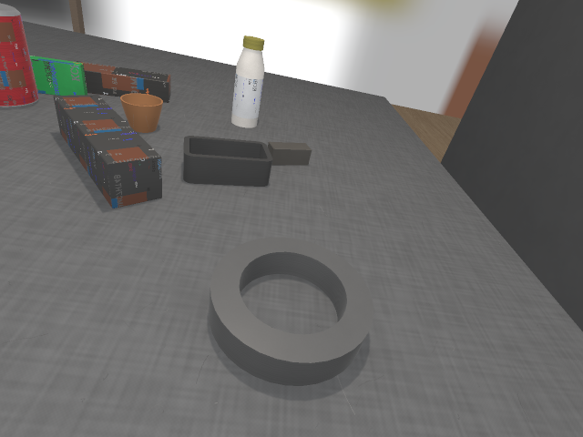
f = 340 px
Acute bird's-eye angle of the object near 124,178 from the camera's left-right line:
49 deg
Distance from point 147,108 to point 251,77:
15.8 cm
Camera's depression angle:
33 deg
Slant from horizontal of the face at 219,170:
90 deg
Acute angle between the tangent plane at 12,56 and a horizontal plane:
90 deg
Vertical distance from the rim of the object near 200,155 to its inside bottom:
2.7 cm
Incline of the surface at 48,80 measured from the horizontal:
90 deg
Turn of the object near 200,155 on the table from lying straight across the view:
14 deg
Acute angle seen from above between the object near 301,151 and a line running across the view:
21 deg
